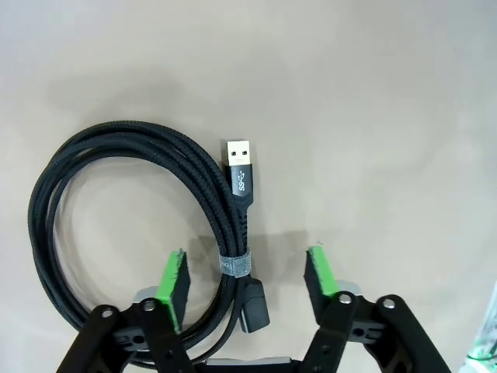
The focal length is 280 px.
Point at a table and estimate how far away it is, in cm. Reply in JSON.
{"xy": [388, 93], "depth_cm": 14.6}
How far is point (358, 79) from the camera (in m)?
0.143
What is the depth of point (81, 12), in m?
0.125
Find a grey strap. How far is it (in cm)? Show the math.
Position in the image: (234, 264)
Opposite edges: (221, 268), (251, 262)
Size in pixels = sqrt((251 - 221)^2 + (268 - 262)^2) = 31 px
True size ≈ 1.6 cm
Depth = focal length * true size / size in pixels = 280 * 1.6 / 31 = 14.5 cm
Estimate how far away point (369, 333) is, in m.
0.094
